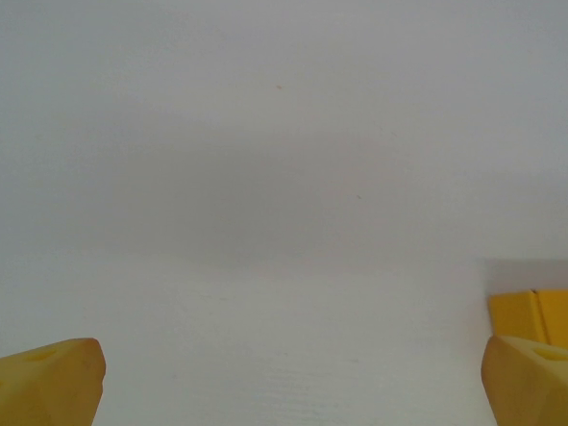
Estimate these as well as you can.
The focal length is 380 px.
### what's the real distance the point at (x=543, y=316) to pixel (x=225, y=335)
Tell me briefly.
That's roughly 18.9 cm.

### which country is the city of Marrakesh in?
Morocco

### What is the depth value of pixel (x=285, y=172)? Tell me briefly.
Approximately 28.3 cm.

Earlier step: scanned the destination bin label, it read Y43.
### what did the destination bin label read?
The destination bin label read Y43.

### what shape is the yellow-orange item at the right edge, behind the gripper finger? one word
Boxy

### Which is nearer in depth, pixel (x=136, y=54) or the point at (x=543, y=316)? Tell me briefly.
The point at (x=543, y=316), by the look of it.

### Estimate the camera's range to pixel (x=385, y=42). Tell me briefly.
34.0 cm from the camera.

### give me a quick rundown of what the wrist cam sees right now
Mostly a plain whitish-grey surface with a few tiny specks and a soft shadow. Two yellowish gripper fingers show at the bottom left and bottom right corners. Something yellow-orange with straight edges is partly in view at the right edge, just behind the right finger.

